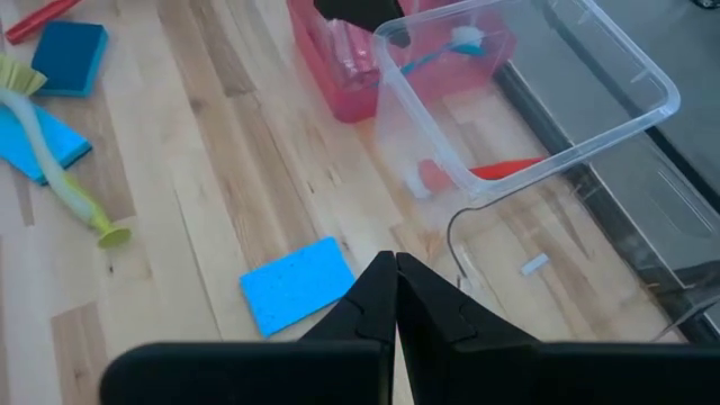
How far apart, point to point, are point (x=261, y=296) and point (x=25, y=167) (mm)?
Approximately 284 mm.
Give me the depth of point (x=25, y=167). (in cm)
That's 37.6 cm.
